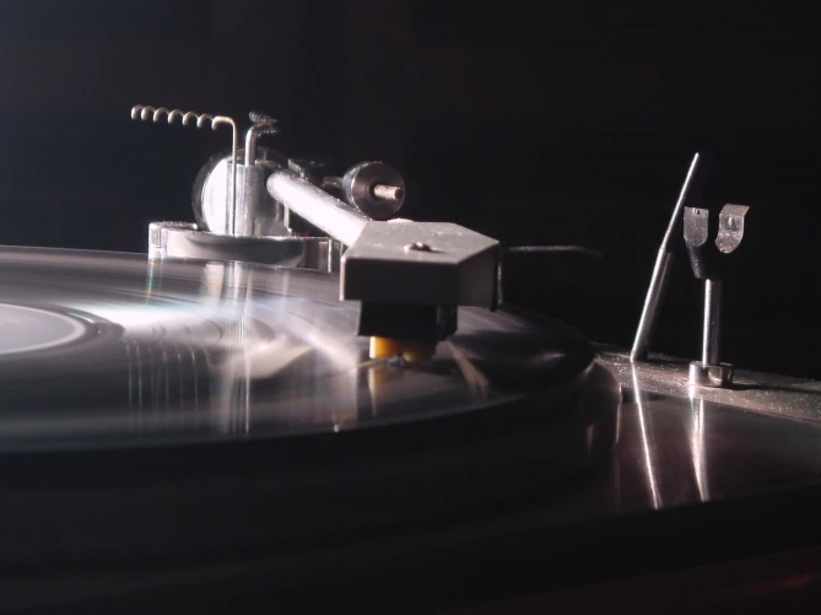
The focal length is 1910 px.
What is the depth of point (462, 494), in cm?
28.0
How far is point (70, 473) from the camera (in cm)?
26.2
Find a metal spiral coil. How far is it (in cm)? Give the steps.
Location: (200, 123)
Opposite edges: (149, 106), (235, 233)
Span in the image = sqrt((235 - 149)^2 + (233 - 106)^2) = 153 px
True span ≈ 4.5 cm
Depth = focal length * true span / span in the image = 1910 * 4.5 / 153 = 56.2 cm
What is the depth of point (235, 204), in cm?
53.6
